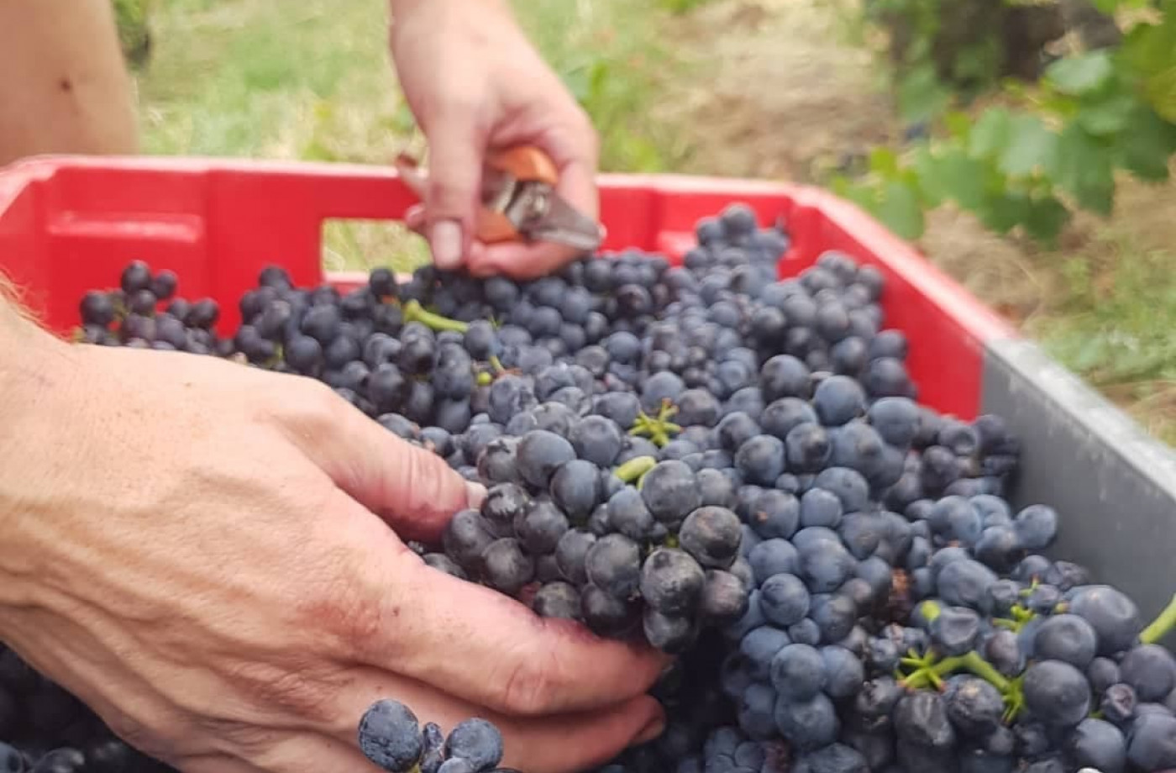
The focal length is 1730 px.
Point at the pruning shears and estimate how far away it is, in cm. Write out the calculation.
Pixel: (519, 202)
Opposite edges: (399, 156), (603, 232)
Size in the image = √((603 - 399)² + (232 - 156)²) = 218 px
Physical size ≈ 13.0 cm
Distance = focal length × physical size / size in the image = 1730 × 13.0 / 218 = 103.2 cm
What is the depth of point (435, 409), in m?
0.906
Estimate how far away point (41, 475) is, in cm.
69.1
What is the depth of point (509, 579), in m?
0.728
